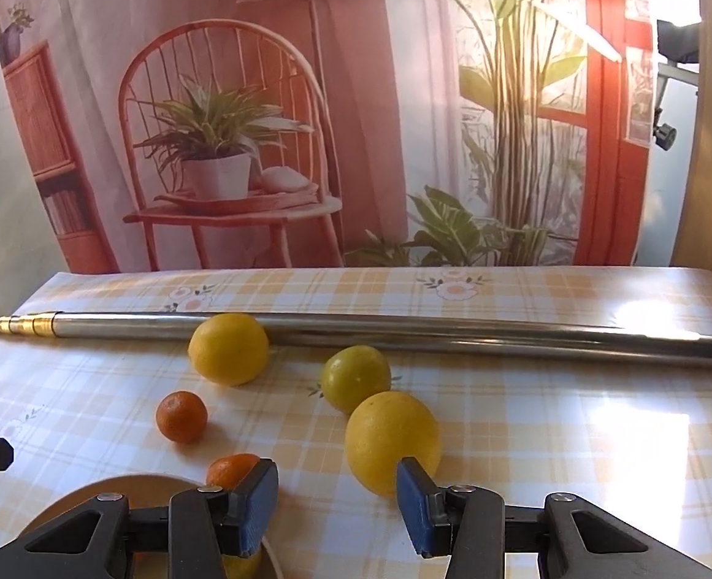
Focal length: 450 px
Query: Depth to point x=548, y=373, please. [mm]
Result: 322 mm
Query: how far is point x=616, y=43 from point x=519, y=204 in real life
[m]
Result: 0.305 m
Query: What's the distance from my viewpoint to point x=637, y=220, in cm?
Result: 62.0 cm
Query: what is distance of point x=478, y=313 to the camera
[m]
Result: 0.398 m
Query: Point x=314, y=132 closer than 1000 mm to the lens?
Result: yes
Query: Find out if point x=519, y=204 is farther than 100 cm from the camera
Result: no
